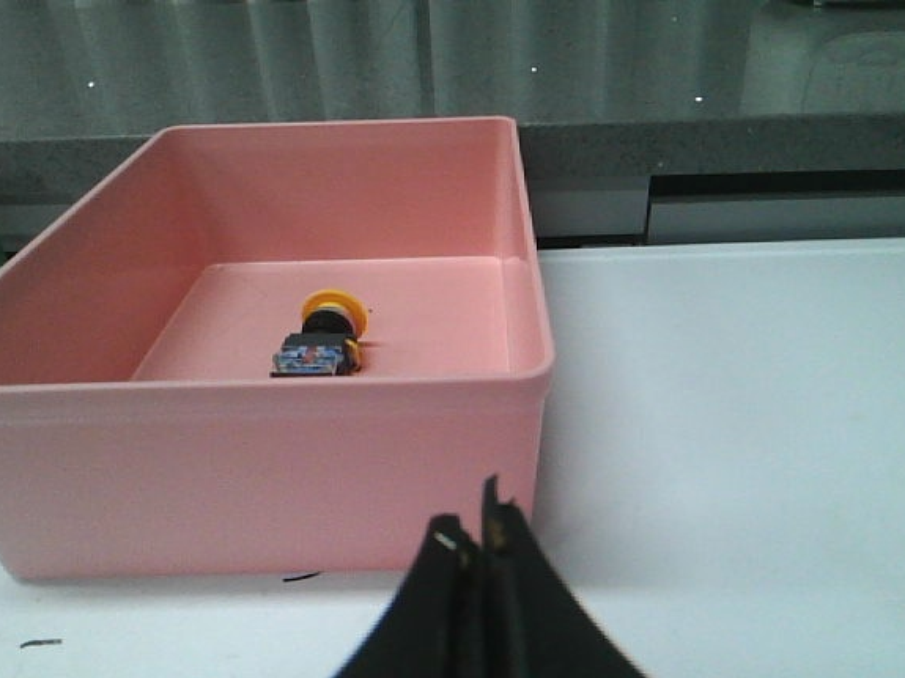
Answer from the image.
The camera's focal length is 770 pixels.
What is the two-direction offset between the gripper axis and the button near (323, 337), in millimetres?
In the gripper's own frame, pointing the fingers straight at the button near (323, 337) calls for a shift of 82 mm to the left and 66 mm down.
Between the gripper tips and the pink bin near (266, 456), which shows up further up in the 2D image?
In the 2D image, the pink bin near (266, 456) appears further up.
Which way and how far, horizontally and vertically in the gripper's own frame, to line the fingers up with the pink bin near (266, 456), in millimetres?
It's 77 mm to the left and 62 mm down in the gripper's frame.
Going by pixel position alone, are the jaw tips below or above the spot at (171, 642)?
The jaw tips appear above the spot at (171, 642) in the picture.
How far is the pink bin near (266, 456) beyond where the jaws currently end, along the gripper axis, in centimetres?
Roughly 15.5 cm.
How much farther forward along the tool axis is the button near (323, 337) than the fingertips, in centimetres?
30.2 cm more.
